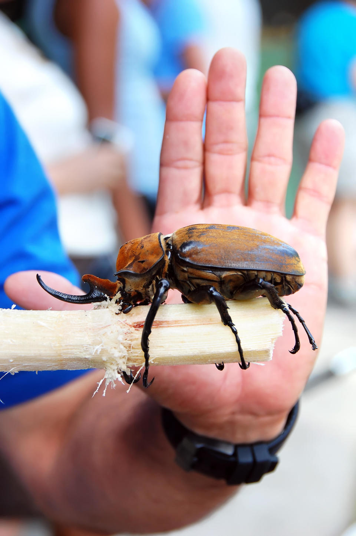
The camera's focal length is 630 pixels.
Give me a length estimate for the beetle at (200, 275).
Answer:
11.6 cm.
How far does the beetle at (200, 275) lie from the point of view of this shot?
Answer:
27.5 cm.
